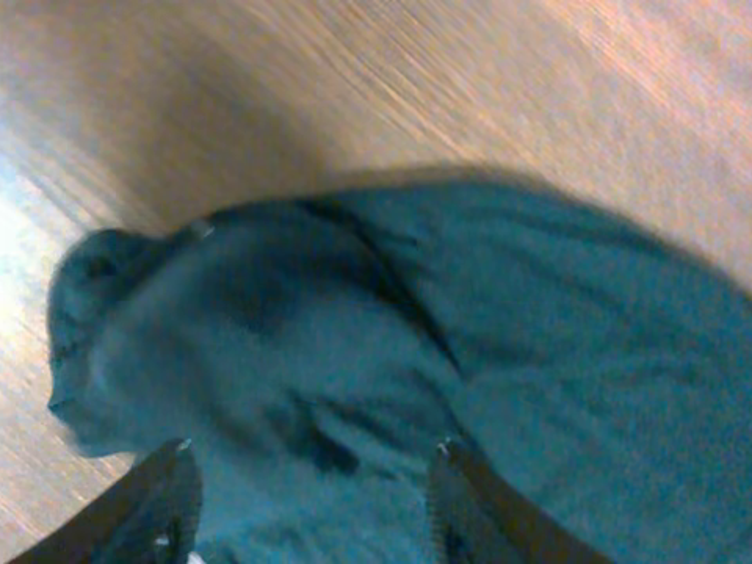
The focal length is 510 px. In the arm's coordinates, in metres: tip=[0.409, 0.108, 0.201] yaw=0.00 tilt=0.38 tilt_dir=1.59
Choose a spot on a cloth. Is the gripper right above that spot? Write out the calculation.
Cloth: pixel (342, 328)
Going straight down, the gripper lands at: (316, 323)
Error right in the picture ≈ 0.015 m
Error up in the picture ≈ -0.003 m
Picture right, in the arm's axes = (cos(yaw), sin(yaw)) = (cos(0.00), sin(0.00)) = (1.000, 0.000)
Picture up, in the arm's axes = (-sin(yaw), cos(yaw)) = (0.000, 1.000)
Move = error right * picture right + error up * picture up = 0.015 * (1.000, 0.000) + (-0.003) * (0.000, 1.000) = (0.015, -0.003) m
Goal = tip + move = (0.409, 0.108) + (0.015, -0.003) = (0.424, 0.105) m
Length of the move = sqrt(0.015^2 + (-0.003)^2) = 0.015 m
Lined up (within 0.02 m)? 0.015 < 0.02, so yes
